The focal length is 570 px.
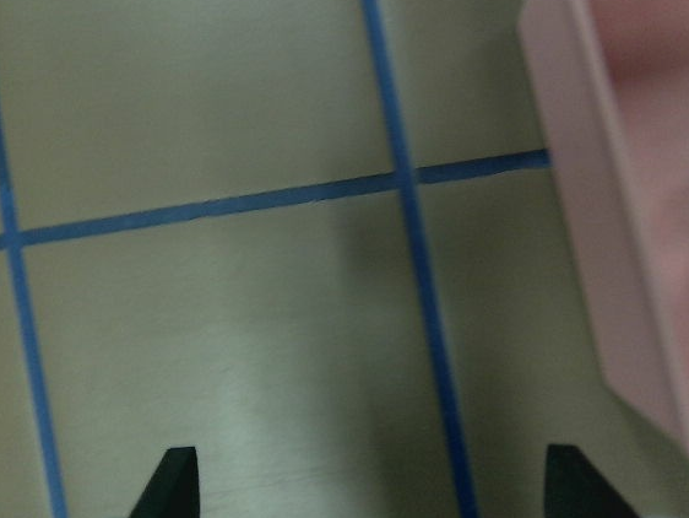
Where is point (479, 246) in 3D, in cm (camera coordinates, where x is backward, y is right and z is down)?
(-32.6, 7.7, -0.7)

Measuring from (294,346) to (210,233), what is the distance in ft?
0.272

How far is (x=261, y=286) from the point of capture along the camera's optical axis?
0.333m

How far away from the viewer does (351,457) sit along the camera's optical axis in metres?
0.331

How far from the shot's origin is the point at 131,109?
336 mm

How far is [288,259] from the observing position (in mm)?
332

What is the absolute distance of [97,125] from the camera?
337mm

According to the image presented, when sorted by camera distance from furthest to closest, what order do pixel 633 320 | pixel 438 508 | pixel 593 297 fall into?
pixel 438 508 → pixel 593 297 → pixel 633 320

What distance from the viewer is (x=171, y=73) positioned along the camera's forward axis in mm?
335

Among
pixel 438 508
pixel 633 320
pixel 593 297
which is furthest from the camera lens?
pixel 438 508

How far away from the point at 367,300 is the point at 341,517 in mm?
127

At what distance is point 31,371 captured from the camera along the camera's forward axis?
1.115ft

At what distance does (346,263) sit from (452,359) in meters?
0.082

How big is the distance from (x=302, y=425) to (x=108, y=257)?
5.99 inches

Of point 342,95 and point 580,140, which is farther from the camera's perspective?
point 342,95

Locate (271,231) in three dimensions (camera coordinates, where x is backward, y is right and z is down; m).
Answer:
(-0.332, -0.043, -0.016)

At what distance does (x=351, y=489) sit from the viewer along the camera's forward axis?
33.1cm

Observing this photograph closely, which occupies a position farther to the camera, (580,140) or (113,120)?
(113,120)

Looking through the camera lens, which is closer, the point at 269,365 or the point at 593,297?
the point at 593,297

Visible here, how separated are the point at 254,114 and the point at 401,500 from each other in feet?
0.784

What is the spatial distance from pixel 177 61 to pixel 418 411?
0.249m

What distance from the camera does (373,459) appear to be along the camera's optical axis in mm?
330

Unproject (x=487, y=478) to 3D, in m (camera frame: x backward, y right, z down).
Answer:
(-0.327, 0.081, 0.124)
